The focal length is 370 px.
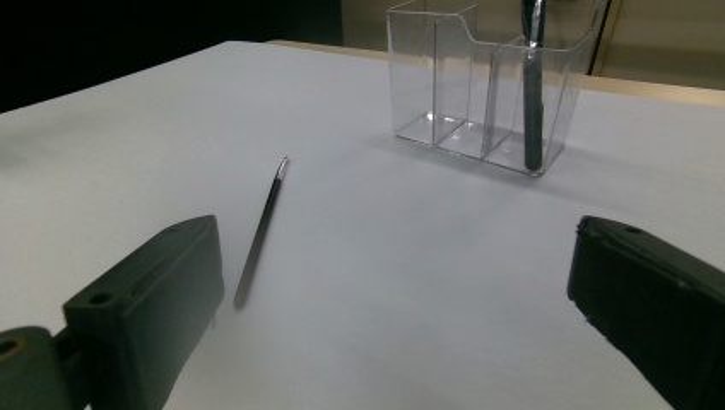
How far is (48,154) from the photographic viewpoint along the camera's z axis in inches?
14.22

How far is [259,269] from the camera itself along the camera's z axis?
0.211 metres

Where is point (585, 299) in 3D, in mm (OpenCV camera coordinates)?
(49, 21, 80)

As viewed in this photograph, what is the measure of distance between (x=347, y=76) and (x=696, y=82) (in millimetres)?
1277

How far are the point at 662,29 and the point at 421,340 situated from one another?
143.7 centimetres

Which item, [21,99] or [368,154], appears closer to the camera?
[368,154]

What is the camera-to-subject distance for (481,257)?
202 millimetres

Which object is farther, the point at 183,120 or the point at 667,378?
the point at 183,120

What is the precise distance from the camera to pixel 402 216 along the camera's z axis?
0.236 m

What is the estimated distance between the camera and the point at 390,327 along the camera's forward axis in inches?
6.82

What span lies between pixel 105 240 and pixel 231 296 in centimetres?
11.5

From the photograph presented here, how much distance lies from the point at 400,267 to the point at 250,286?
83 mm

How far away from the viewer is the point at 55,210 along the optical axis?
0.917 ft

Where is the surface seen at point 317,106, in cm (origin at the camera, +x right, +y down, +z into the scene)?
(-4.6, -10.4, 39.0)

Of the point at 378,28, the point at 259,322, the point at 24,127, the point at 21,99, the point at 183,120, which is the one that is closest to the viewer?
the point at 259,322

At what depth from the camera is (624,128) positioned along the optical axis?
294 millimetres

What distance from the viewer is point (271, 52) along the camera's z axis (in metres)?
0.577

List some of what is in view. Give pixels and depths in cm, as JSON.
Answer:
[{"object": "organizer", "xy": [483, 81], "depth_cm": 24.0}, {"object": "brush", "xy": [260, 231], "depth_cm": 23.3}]
